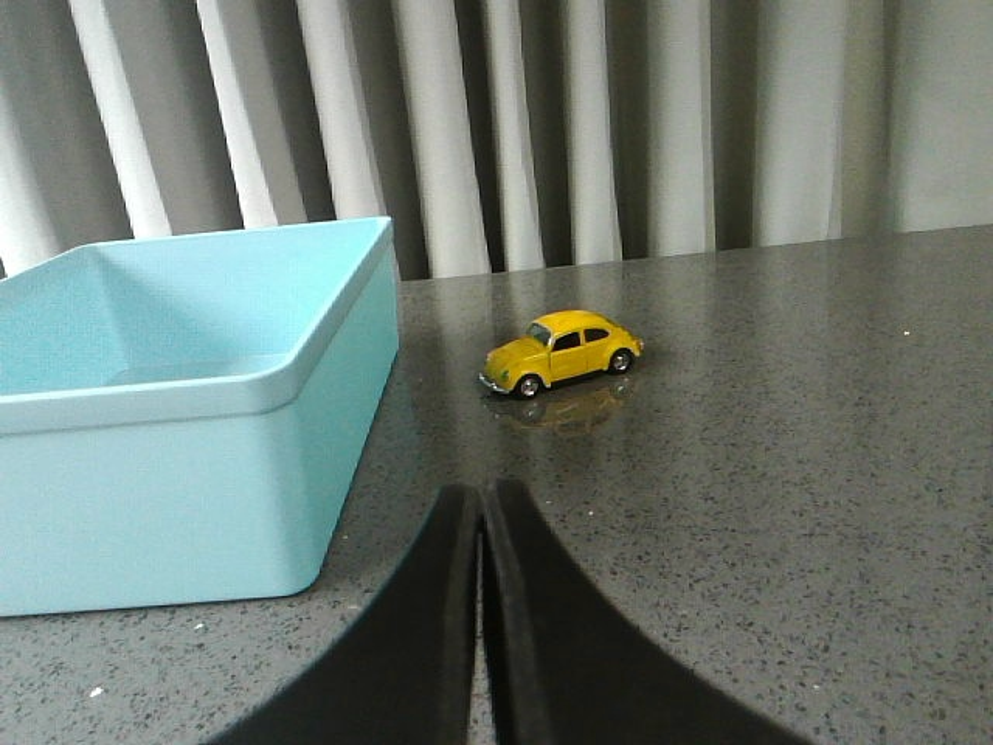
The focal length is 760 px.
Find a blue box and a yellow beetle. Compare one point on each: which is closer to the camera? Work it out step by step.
Blue box: at (228, 443), depth ≈ 29.0 cm
Yellow beetle: at (563, 345), depth ≈ 49.0 cm
Compare the depths: 29.0 < 49.0
Closer to the camera: blue box
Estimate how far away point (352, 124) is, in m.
0.747
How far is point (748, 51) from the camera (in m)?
0.722
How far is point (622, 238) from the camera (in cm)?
79.2
